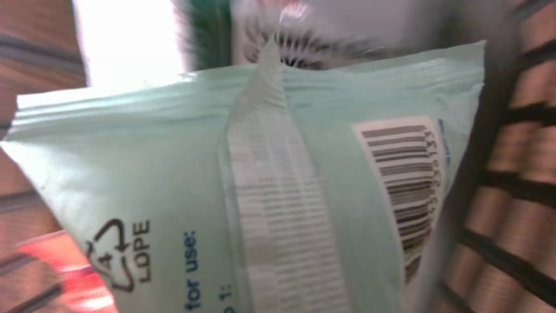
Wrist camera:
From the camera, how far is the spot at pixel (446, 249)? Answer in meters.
The spot at pixel (446, 249) sits about 0.169m away.

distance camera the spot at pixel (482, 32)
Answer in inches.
Around 6.3in.

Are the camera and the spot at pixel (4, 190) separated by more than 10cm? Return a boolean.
true

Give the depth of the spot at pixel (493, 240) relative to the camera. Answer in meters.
It's 0.142m away.

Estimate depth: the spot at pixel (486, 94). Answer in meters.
Depth: 0.160m.

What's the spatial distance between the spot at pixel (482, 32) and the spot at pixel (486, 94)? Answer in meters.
It's about 0.035m.

